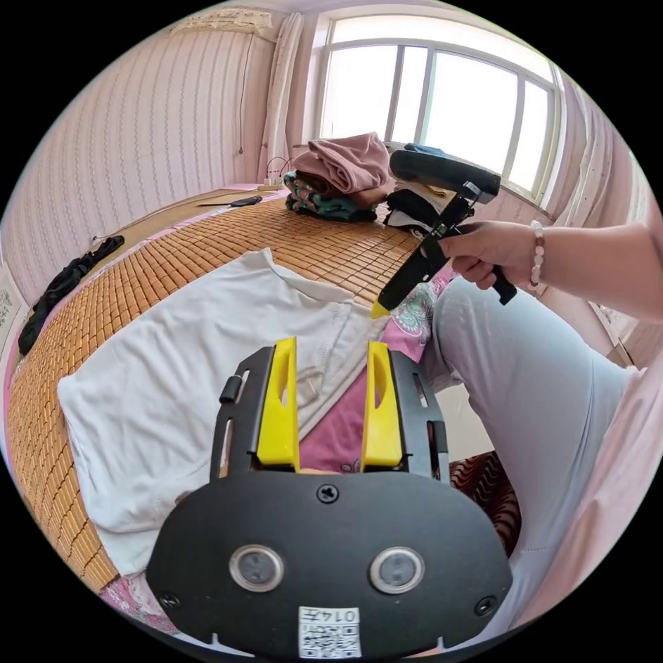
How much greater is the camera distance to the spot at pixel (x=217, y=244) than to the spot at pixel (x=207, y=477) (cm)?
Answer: 36.7 cm
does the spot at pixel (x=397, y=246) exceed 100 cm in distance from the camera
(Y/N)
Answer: N
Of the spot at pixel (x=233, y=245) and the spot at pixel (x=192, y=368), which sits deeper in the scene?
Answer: The spot at pixel (x=233, y=245)
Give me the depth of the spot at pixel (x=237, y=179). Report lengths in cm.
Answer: 160.7 cm
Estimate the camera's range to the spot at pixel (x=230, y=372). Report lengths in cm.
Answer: 22.3 cm
